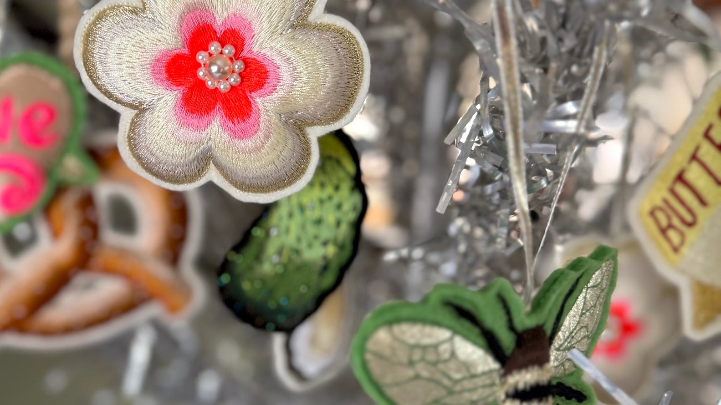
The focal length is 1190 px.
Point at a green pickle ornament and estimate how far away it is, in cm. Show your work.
Pixel: (298, 244)
Endpoints: (247, 321), (357, 153)
Size in the image = √((357 - 247)² + (321 - 153)²) = 201 px
Real size ≈ 6.0 cm
Distance = focal length · real size / size in the image = 1190 · 6.0 / 201 = 35.5 cm
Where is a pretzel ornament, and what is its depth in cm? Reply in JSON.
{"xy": [70, 265], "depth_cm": 44.2}
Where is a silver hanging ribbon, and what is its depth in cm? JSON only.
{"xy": [511, 94], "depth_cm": 29.5}
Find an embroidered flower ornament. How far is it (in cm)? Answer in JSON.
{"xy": [224, 56], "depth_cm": 32.5}
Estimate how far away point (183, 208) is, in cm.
44.3
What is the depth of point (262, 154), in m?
0.330
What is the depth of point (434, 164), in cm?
55.5
